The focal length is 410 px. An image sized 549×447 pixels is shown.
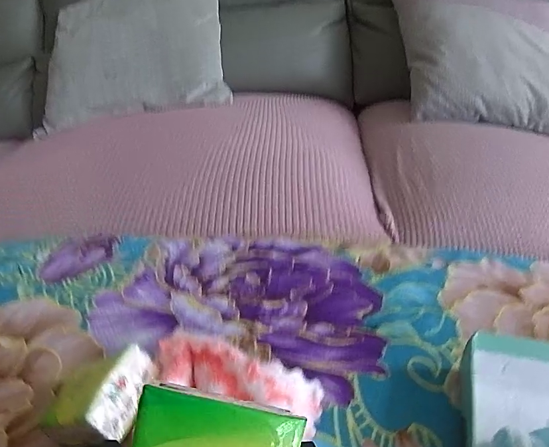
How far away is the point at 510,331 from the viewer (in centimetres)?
23.3

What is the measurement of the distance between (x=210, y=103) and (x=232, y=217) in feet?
1.266

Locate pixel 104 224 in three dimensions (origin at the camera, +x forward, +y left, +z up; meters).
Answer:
(0.380, 0.166, 0.004)

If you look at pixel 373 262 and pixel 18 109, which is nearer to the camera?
pixel 373 262

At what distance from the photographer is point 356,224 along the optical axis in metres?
0.396

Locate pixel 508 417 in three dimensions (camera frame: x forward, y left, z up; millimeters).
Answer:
(178, -132, -91)

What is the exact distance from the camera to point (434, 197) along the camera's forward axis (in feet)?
1.371

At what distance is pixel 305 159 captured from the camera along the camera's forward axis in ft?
1.591

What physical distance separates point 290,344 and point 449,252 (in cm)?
16.6

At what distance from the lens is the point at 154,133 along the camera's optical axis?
1.907 ft

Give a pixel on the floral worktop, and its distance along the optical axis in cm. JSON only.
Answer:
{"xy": [408, 312], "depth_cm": 25.0}

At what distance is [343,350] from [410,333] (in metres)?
0.045

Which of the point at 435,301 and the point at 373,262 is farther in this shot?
the point at 373,262

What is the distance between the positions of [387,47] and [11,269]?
2.555ft

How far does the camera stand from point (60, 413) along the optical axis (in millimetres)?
157

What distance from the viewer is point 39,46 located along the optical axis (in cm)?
92.8

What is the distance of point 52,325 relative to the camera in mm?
252
